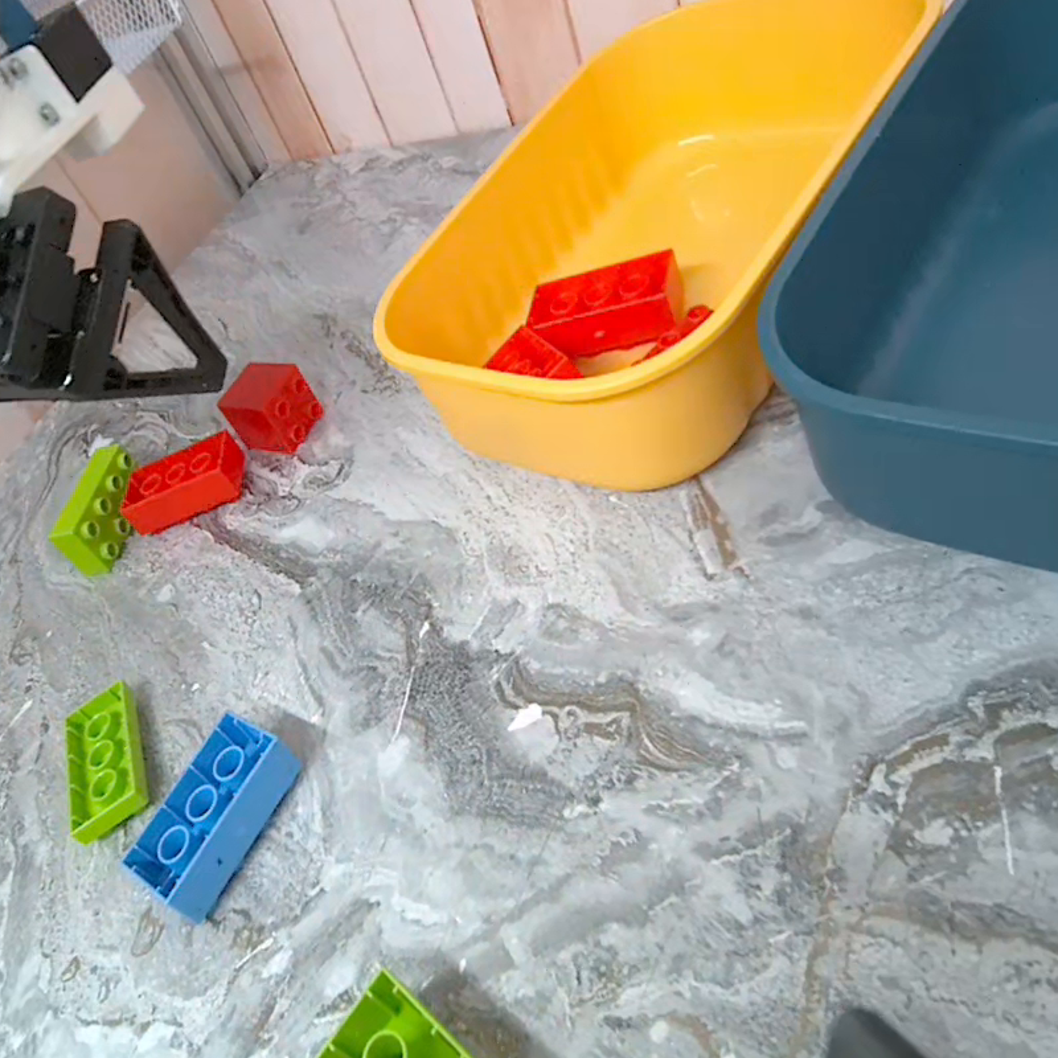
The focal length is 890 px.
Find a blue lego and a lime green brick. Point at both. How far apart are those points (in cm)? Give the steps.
Blue lego: at (213, 816), depth ≈ 32.6 cm
Lime green brick: at (90, 534), depth ≈ 48.9 cm
Offset in the image plane ≈ 14.4 cm
Depth offset = 48.9 - 32.6 = 16.3 cm
Total distance = √(offset in the image plane² + depth offset²) = √(14.4² + 16.3²) = 21.7 cm
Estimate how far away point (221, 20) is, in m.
0.757
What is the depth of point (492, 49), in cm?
62.6
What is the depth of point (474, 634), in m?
0.351
